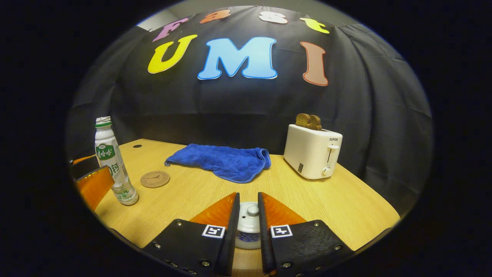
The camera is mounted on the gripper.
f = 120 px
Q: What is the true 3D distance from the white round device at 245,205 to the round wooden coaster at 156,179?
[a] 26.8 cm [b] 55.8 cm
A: [a] 26.8 cm
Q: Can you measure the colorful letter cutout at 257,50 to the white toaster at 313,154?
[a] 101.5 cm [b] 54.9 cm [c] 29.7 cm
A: [b] 54.9 cm
